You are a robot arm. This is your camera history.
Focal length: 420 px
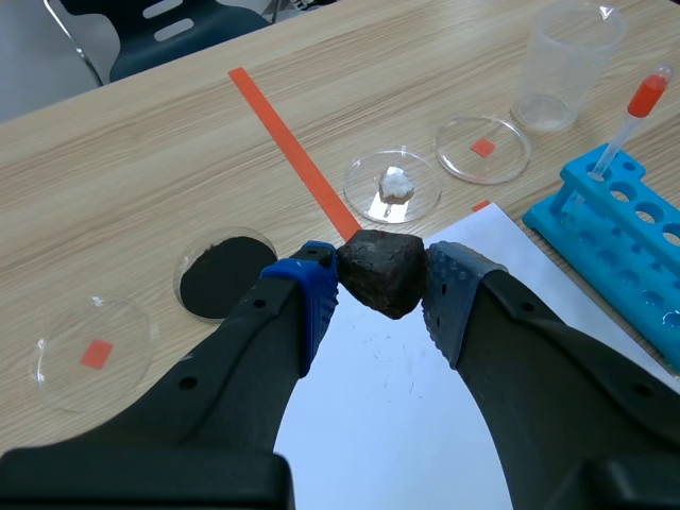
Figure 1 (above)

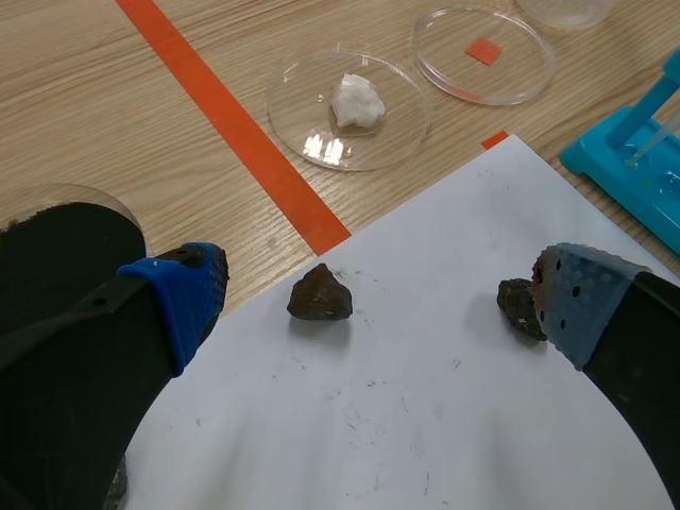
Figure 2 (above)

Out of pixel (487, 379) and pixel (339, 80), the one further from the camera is pixel (339, 80).
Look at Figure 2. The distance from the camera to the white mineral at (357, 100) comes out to 21.9 cm.
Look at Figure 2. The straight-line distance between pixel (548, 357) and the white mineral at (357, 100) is 15.5 cm.
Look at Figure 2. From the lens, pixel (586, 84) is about 26.1 cm away.
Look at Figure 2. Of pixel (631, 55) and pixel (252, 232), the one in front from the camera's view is pixel (252, 232).
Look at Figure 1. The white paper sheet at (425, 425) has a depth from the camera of 28.4 cm.
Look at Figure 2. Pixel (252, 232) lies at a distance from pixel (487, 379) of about 12.1 cm.
